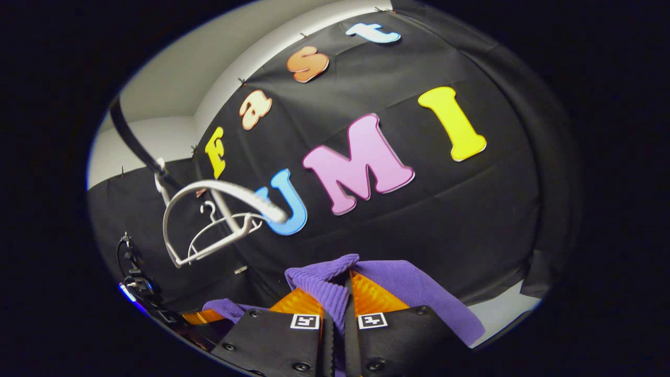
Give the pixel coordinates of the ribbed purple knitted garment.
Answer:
(324, 286)

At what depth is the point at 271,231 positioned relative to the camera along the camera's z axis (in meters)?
0.777

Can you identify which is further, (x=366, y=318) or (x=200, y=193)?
(x=200, y=193)

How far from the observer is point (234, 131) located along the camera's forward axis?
2.515 feet

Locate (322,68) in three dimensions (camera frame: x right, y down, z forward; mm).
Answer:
(-55, -595, 518)

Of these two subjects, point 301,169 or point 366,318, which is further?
point 301,169

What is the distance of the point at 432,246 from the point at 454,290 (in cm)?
35.1

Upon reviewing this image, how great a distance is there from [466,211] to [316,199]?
0.543 metres

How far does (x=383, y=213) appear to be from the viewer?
541 mm

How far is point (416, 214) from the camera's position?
494mm

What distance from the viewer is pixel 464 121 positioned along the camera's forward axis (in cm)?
36.5

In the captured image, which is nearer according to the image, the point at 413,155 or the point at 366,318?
the point at 366,318

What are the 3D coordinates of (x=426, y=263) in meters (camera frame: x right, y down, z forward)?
(0.343, 0.304, 0.515)

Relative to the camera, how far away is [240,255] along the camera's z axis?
0.934 meters

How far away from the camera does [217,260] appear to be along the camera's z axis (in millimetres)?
816

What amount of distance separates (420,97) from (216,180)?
46.78 inches

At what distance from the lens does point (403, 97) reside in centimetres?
42.8

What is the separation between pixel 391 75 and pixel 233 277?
146.5 cm
